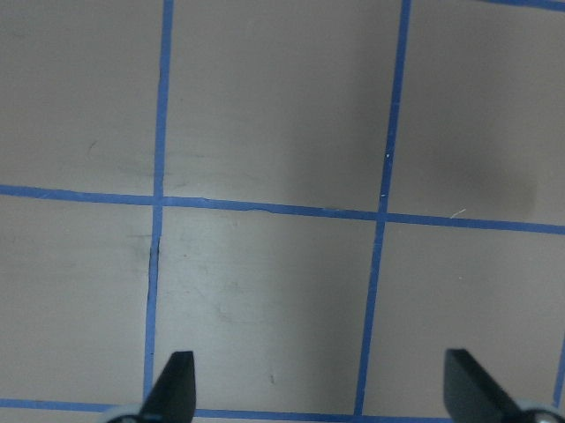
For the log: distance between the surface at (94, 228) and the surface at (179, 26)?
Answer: 22.7 centimeters
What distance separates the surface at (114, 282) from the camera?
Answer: 43.9 centimeters
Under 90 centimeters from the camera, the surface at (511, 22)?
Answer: Yes
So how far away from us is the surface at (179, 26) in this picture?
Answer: 41.2 centimeters
